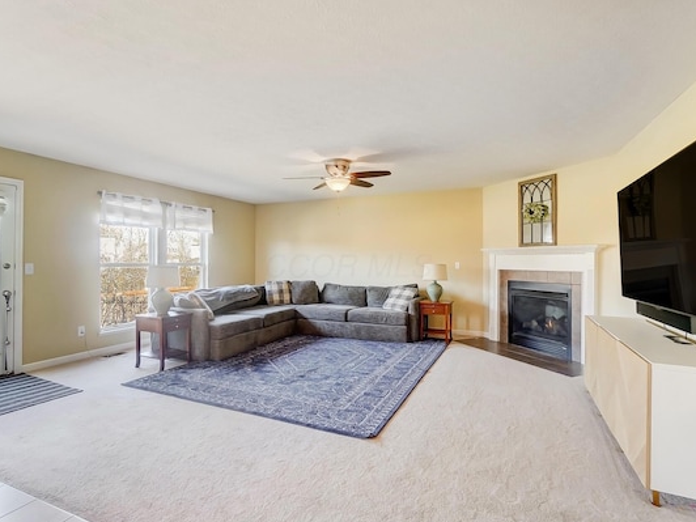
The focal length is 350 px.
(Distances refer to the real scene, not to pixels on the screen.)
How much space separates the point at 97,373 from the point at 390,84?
13.5 ft

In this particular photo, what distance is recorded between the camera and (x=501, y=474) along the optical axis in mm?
2058

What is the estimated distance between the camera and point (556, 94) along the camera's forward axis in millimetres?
2556

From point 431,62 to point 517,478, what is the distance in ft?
8.20

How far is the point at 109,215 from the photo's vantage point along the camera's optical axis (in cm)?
467

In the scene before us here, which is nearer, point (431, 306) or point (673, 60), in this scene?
point (673, 60)

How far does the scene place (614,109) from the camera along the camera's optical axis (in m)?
2.79

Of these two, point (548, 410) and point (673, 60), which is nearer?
point (673, 60)

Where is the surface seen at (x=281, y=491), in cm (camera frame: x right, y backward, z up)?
(-36, -189, -124)

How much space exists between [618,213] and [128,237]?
5.96m

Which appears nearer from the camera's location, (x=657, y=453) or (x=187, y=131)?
(x=657, y=453)

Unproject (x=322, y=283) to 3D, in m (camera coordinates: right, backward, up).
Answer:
(-0.50, -6.89, -0.43)

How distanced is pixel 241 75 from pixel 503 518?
290cm

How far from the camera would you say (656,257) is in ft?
8.04

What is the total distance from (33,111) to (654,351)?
469 cm

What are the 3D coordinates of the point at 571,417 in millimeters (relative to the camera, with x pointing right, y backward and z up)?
(1754, -2767, -1234)

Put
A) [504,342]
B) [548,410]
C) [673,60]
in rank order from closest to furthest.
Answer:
[673,60], [548,410], [504,342]

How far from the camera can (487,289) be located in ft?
18.3

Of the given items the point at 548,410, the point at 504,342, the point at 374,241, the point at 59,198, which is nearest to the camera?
the point at 548,410

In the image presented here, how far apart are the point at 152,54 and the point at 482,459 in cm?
315

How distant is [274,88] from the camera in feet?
8.10

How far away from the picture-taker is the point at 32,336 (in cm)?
396

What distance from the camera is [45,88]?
248 cm
